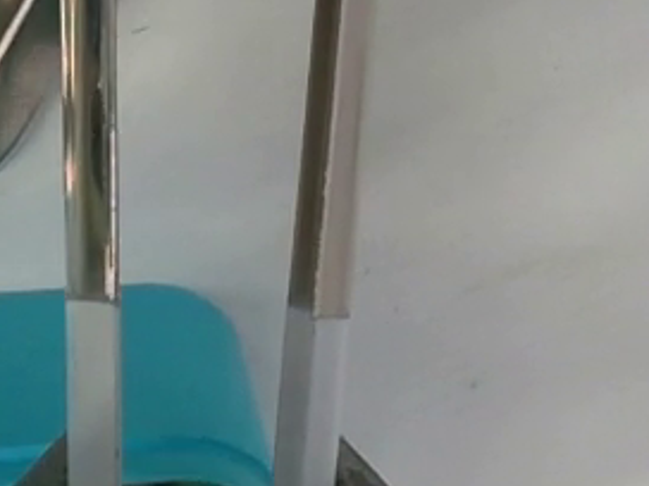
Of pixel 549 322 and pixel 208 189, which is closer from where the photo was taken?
pixel 208 189

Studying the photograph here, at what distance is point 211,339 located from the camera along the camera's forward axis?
20.4cm

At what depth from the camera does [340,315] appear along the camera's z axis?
102mm

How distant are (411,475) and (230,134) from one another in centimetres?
10.7

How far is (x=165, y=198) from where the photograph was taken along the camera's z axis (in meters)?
0.21

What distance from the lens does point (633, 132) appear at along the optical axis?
0.23 metres

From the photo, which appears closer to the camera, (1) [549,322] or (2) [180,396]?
(2) [180,396]

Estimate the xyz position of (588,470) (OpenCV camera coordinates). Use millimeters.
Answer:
(69, 61, 278)

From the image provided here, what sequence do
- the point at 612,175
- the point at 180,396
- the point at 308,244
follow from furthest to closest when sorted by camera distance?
1. the point at 612,175
2. the point at 180,396
3. the point at 308,244

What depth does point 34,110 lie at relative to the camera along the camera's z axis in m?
0.19

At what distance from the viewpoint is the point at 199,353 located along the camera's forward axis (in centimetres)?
19.6

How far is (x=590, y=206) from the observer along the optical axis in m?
0.24

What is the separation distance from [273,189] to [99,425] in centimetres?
11.6

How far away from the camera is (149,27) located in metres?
0.19

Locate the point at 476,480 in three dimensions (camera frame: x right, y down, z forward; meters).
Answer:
(0.039, 0.062, 0.269)

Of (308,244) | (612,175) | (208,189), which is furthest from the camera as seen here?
(612,175)

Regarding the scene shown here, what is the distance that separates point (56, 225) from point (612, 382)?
0.470ft

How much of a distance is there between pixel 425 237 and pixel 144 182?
0.208ft

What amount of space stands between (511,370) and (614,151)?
0.06 meters

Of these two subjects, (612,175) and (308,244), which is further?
(612,175)

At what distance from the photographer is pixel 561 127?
0.22 metres

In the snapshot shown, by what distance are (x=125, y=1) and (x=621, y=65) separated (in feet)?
0.33

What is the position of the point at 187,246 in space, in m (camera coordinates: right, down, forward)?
(-0.029, 0.001, 0.215)
